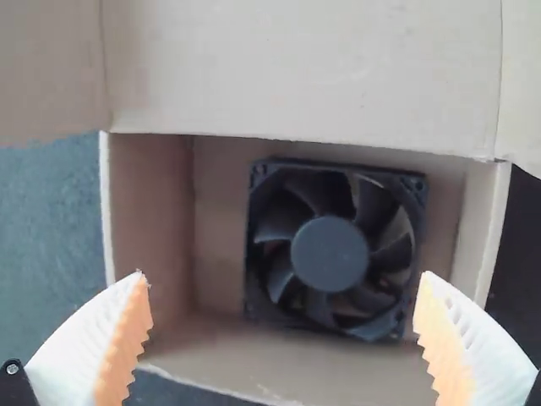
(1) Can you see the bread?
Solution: No.
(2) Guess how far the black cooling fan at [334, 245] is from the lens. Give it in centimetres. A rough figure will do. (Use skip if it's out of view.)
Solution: 24
